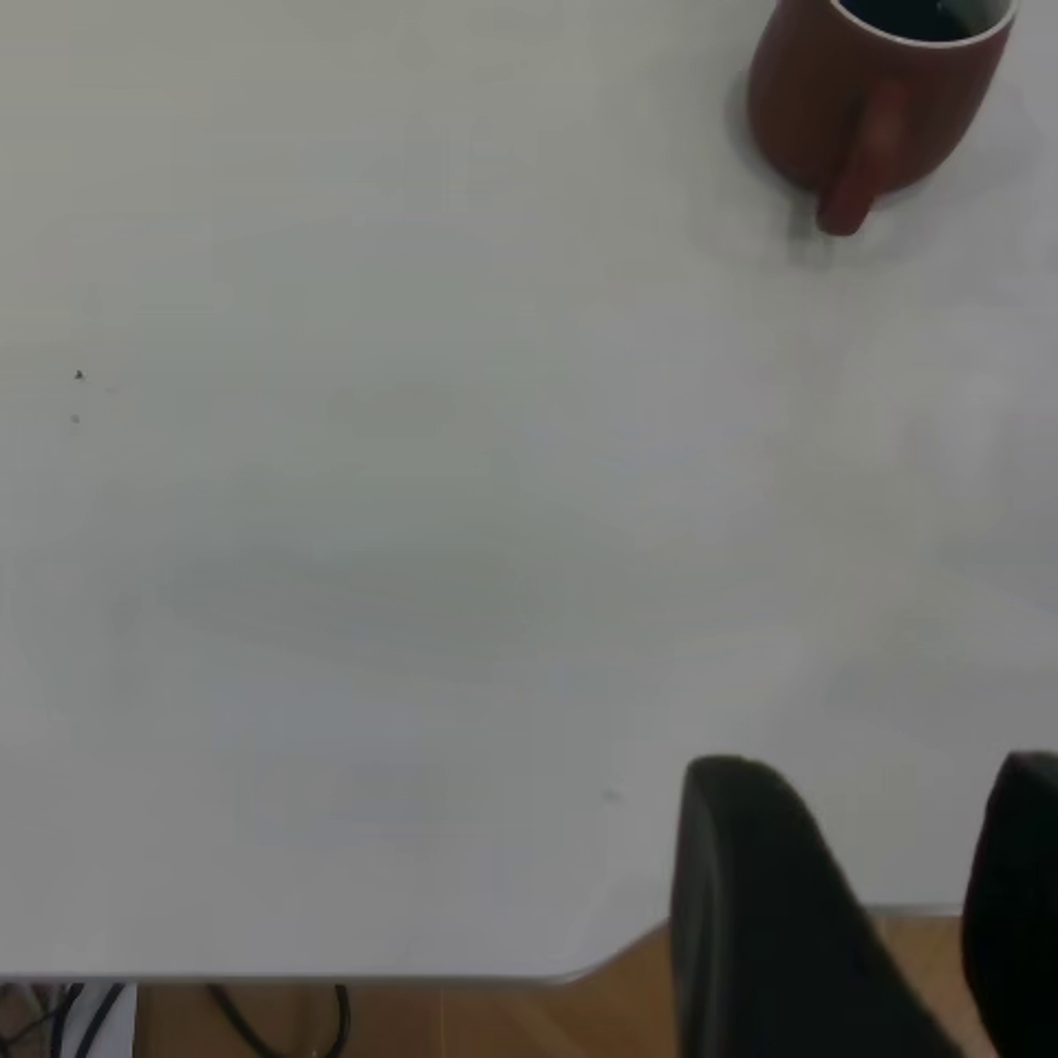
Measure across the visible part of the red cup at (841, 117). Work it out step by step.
Actual size ≈ 9.0 cm
Endpoints: (748, 117), (973, 117)
Apparent size = 973 - 748 = 225 px
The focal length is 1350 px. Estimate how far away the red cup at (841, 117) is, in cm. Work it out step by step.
Distance = focal length * actual size / apparent size = 1350 * 9.0 / 225 = 54.0 cm
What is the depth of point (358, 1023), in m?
1.249
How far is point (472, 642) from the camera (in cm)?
48.8
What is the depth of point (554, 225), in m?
0.569
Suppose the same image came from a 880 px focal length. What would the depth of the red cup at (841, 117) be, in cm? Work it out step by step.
Distance = focal length * actual size / apparent size = 880 * 9.0 / 225 = 35.2 cm
